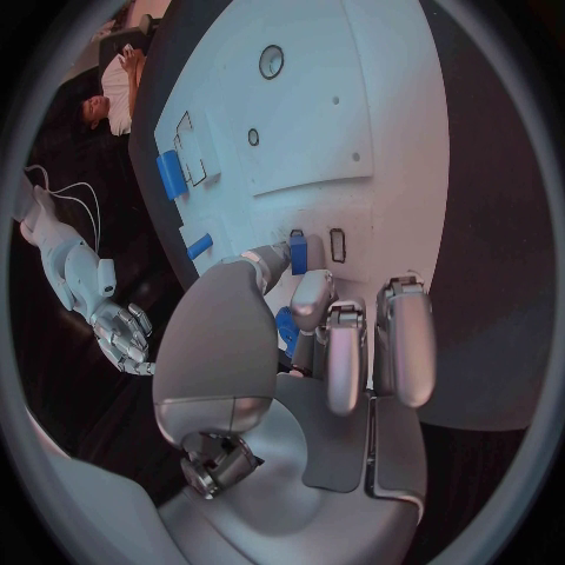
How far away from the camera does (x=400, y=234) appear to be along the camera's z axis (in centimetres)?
9.5

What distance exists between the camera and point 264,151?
11.3 cm

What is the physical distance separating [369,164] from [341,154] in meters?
0.018

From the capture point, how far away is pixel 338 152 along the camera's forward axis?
0.286 ft

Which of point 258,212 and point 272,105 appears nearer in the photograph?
point 272,105

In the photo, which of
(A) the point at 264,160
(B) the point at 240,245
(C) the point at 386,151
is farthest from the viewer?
(B) the point at 240,245

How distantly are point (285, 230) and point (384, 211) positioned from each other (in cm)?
8.3

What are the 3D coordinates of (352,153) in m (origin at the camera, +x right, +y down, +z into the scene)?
(0.043, -0.066, 0.083)

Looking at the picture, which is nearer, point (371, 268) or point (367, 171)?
point (367, 171)

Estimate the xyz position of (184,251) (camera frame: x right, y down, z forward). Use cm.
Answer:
(-23.5, -6.0, 33.0)

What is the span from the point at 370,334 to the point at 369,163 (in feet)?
0.425

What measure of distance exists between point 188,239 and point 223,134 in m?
0.172

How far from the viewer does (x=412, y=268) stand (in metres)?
0.099

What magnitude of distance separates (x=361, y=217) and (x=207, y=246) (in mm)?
193

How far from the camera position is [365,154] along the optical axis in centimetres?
8.0

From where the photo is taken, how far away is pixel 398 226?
3.68 inches

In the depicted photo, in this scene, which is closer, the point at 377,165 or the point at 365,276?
the point at 377,165

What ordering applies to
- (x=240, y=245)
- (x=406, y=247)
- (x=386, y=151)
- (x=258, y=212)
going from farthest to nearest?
(x=240, y=245) > (x=258, y=212) > (x=406, y=247) > (x=386, y=151)

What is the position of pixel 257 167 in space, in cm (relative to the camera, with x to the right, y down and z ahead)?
(-2.3, -8.0, 12.4)

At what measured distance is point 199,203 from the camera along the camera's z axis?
0.669 ft

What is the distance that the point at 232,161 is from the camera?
14.1 centimetres

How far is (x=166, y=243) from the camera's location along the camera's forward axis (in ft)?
1.258
